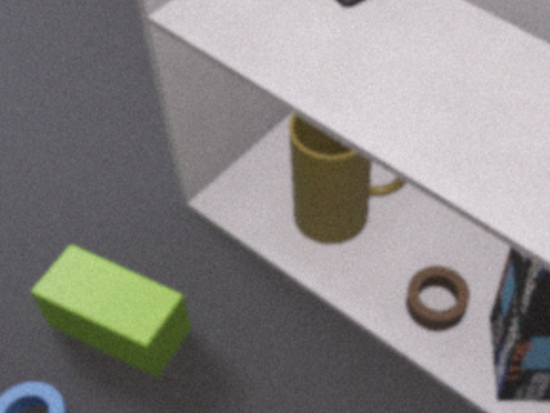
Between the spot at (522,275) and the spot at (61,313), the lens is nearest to the spot at (522,275).
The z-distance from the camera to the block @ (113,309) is 0.65 m.
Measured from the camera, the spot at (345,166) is 0.64 m away.
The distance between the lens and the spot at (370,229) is 0.73 m.
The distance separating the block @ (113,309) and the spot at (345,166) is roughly 0.20 m.
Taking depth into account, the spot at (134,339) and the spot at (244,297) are 0.11 m apart.
